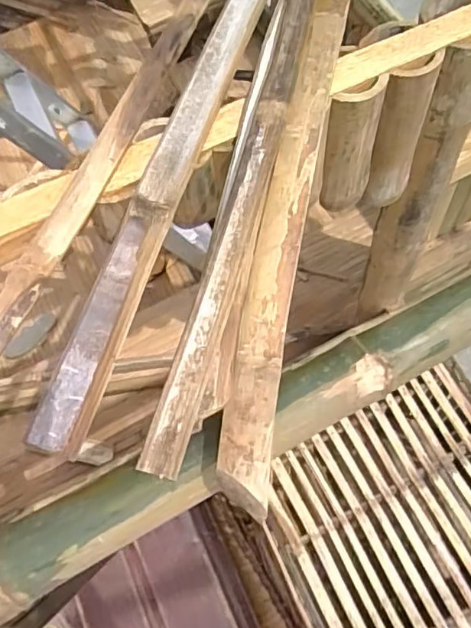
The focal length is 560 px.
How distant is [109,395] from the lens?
5.996ft

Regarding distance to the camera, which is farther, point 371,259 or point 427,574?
point 427,574

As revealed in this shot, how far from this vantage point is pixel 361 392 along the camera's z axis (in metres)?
0.519

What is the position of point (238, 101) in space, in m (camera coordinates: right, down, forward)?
(0.003, -0.237, 0.604)

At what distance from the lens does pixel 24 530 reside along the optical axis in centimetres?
49.7

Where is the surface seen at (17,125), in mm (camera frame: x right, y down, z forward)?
(-469, -409, 1196)

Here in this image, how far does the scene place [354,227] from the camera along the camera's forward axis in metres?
1.967

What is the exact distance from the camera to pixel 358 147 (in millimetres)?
664

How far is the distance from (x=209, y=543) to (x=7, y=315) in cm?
174.9

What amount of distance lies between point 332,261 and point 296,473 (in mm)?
813

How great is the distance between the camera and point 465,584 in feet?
4.256

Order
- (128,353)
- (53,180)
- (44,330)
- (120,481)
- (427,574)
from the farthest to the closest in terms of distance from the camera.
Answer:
(44,330)
(128,353)
(427,574)
(53,180)
(120,481)

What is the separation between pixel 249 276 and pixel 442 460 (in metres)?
1.088

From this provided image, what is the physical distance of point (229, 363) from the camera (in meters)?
0.482

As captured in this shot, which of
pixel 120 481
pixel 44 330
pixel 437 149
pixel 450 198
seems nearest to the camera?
pixel 120 481

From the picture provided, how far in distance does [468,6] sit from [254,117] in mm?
333

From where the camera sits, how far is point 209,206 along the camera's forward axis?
650 millimetres

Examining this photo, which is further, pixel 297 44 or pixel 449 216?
pixel 449 216

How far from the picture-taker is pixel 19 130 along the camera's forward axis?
1.205 meters

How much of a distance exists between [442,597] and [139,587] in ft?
3.638

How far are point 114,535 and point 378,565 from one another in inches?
40.05

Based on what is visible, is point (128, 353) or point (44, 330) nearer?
point (128, 353)

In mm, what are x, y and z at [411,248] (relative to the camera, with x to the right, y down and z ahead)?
(338, -127, 1057)
